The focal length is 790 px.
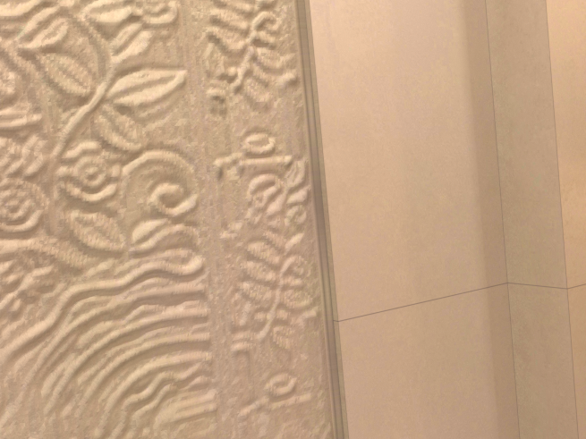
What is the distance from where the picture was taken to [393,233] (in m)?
1.45

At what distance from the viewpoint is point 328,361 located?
1399 millimetres

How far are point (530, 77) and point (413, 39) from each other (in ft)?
0.78

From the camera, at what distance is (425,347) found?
58.6 inches

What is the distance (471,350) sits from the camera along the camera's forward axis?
1550 mm

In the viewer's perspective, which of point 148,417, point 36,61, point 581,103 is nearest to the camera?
point 36,61

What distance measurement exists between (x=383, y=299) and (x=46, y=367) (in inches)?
23.2

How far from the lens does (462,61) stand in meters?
1.53

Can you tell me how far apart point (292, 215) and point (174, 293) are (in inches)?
9.7

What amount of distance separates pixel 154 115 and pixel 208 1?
211 mm

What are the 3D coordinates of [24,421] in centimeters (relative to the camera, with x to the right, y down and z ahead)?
(-38, 28, 114)

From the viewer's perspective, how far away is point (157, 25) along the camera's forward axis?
4.03 feet

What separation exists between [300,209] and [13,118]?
1.59 feet

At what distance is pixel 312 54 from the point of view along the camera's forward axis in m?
1.36

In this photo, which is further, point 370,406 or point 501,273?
point 501,273

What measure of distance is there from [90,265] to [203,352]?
233 mm

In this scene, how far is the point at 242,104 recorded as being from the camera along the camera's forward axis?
1.31 m

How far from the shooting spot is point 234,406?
4.30 feet

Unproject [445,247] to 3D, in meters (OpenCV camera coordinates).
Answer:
(0.29, 0.05, 1.51)

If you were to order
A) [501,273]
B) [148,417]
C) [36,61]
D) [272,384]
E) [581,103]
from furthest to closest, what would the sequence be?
1. [501,273]
2. [581,103]
3. [272,384]
4. [148,417]
5. [36,61]

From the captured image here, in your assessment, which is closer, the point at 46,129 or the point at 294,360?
the point at 46,129

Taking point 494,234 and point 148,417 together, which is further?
point 494,234

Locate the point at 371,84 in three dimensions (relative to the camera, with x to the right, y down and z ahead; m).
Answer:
(0.14, -0.24, 1.42)
